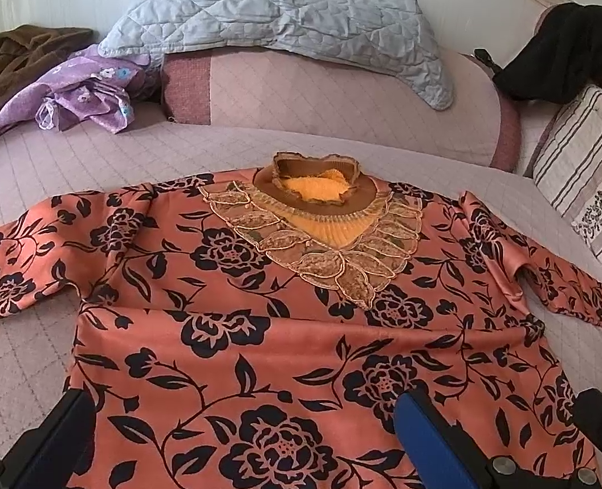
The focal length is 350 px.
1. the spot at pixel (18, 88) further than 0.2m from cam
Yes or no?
yes
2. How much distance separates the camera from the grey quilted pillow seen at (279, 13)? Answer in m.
0.499m
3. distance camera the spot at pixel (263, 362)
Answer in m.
0.255m
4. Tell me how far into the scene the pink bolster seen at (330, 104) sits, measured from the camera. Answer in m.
0.640m
